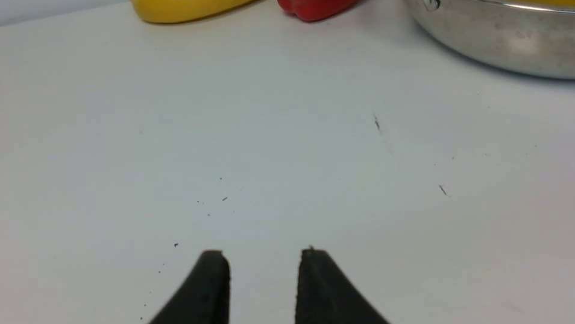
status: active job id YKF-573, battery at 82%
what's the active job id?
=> YKF-573
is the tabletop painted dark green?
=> no, it's white
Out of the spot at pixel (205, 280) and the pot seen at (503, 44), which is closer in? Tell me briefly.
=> Going with the spot at pixel (205, 280).
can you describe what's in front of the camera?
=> a mostly bare white surface with a few dark scuffs and specks fills the view. along the top edge there's part of something yellow, part of something red and the side of a rounded silver metal pan or bowl. two dark, blurry gripper fingers poke in from the bottom.
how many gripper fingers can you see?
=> there are two gripper fingers in view.
